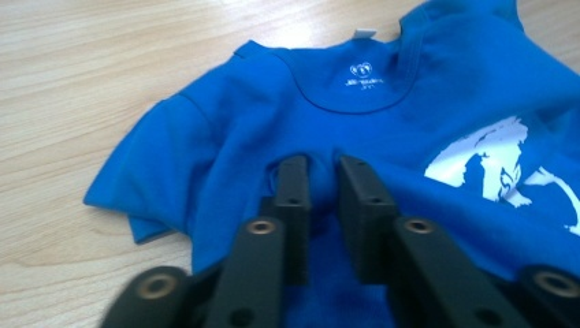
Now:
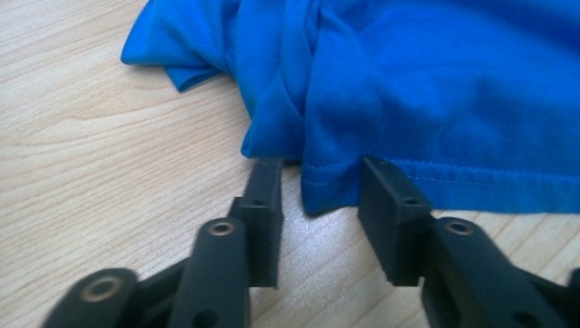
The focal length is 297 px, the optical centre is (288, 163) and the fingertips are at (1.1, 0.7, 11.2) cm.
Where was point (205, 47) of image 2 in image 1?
[167, 210]
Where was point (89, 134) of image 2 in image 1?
[26, 288]
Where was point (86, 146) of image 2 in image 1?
[19, 305]
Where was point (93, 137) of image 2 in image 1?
[30, 292]
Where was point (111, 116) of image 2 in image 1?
[57, 266]
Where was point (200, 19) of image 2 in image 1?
[168, 179]
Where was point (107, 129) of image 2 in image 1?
[48, 283]
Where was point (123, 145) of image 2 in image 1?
[60, 308]
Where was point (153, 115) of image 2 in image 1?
[103, 270]
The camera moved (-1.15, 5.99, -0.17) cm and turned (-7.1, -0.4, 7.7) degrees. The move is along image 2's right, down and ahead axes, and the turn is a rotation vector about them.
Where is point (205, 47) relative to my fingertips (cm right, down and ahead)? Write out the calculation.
In image 1: (167, 210)
Lens distortion: small
With the camera's turn undone = (167, 210) rotated by (7.1, 0.4, -7.7) degrees = (176, 188)
Shift in y = 188 - 47 = 141 px
Pixels from centre = 188 - 163 = 25 px
Depth = (focal length × move down - pixels from centre × move ahead) / shift = (297 × 5.99 - 25 × (-0.17)) / 141 = (1779.03 - (-4.25)) / 141 = 1783.28 / 141 = 12.6 cm
Right of the camera = (x - centre x) × depth / focal length = (205 - 288) × 12.6 / 297 = -3.5 cm
Down from the camera = (y - centre y) × depth / focal length = (47 - 163) × 12.6 / 297 = -4.9 cm
Offset = (right, down, depth) - fingertips = (-3.5, -4.9, 12.6) - (1.1, 0.7, 11.2) = (-4.6, -5.6, 1.4) cm
Between the fingers? no
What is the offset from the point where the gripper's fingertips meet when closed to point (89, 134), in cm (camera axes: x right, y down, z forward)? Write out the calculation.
In image 1: (26, 288)
Lens distortion: small
With the camera's turn undone = (26, 288) rotated by (7.1, 0.4, -7.7) degrees = (58, 278)
Shift in y = 278 - 134 = 144 px
Pixels from centre = 278 - 163 = 115 px
Depth = (focal length × move down - pixels from centre × move ahead) / shift = (297 × 5.99 - 115 × (-0.17)) / 144 = (1779.03 - (-19.55)) / 144 = 1798.58 / 144 = 12.5 cm
Right of the camera = (x - centre x) × depth / focal length = (89 - 288) × 12.5 / 297 = -8.4 cm
Down from the camera = (y - centre y) × depth / focal length = (134 - 163) × 12.5 / 297 = -1.2 cm
Offset = (right, down, depth) - fingertips = (-8.4, -1.2, 12.5) - (1.1, 0.7, 11.2) = (-9.5, -1.9, 1.3) cm
Between the fingers? no
